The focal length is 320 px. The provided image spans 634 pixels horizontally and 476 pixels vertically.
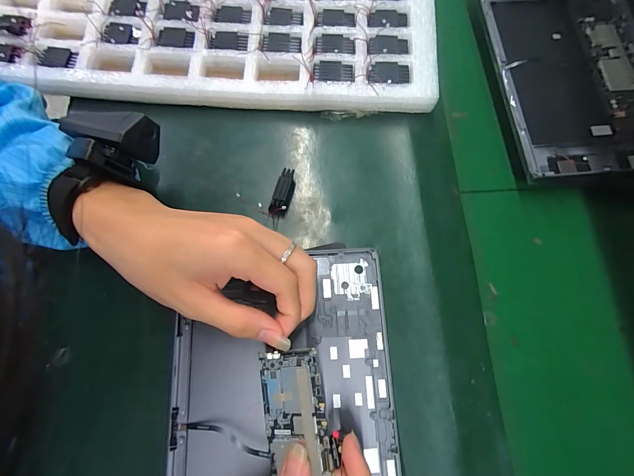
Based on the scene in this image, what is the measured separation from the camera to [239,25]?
333mm

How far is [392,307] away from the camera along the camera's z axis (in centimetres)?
28.0

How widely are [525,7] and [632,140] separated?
0.598ft

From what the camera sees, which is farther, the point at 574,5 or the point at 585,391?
the point at 574,5

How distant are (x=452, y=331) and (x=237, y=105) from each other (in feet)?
0.976

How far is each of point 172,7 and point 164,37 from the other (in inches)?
1.22

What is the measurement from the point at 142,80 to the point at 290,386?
1.031 ft

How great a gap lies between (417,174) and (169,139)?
247mm

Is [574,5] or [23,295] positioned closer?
[23,295]

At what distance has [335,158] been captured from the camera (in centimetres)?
31.8

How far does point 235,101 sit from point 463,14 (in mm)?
277

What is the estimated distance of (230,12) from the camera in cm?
34.7

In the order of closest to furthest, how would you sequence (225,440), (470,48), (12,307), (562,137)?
1. (225,440)
2. (12,307)
3. (562,137)
4. (470,48)

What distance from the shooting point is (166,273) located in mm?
200

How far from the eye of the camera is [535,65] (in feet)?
1.073

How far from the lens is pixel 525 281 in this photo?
0.987ft

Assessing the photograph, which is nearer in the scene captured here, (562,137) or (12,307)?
(12,307)

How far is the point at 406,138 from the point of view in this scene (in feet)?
1.056

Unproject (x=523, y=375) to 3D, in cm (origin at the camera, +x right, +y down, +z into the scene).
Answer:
(18.0, 12.0, 27.9)

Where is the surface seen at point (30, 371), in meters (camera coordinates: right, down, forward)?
(-0.238, 0.111, 0.267)

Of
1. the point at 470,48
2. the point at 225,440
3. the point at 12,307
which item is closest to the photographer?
the point at 225,440

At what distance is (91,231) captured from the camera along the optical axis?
21.2 cm

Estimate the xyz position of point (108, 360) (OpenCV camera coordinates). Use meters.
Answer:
(-0.180, 0.106, 0.277)
